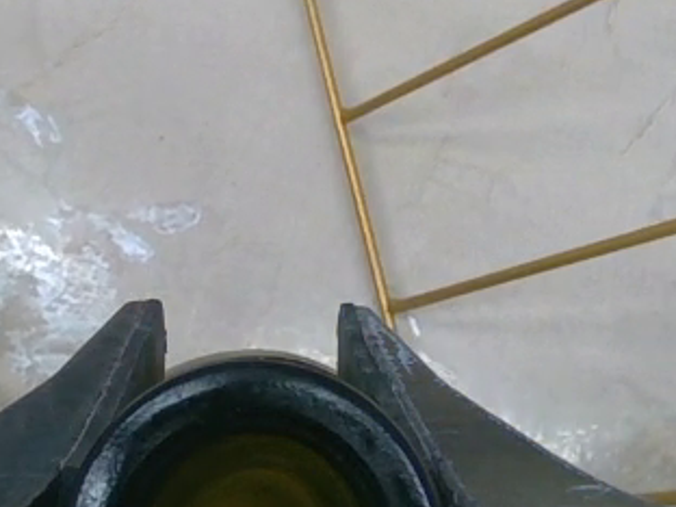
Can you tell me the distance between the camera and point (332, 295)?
41.1cm

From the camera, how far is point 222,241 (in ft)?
1.358

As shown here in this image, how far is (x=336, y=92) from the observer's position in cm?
41.7

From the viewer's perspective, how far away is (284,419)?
81 mm

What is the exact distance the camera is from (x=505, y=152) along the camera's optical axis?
0.426m

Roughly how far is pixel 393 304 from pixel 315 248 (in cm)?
4.2

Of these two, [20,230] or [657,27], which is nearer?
[20,230]

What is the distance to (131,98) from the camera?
0.425 metres

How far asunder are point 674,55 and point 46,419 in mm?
402

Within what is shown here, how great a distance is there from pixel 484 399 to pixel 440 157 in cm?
10.7

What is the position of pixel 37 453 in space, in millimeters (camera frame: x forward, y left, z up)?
(84, 27, -18)

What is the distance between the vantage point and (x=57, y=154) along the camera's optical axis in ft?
1.374

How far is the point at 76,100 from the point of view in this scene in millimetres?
424

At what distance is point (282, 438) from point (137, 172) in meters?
0.352

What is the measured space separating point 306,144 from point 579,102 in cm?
12.4

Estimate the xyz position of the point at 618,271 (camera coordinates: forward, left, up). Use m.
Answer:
(0.418, -0.120, -0.007)

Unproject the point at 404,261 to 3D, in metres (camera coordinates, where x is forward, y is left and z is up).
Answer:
(0.416, -0.028, -0.003)

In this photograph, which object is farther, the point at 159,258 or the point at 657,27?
the point at 657,27

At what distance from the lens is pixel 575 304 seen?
1.361 ft

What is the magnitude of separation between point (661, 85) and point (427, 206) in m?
0.121
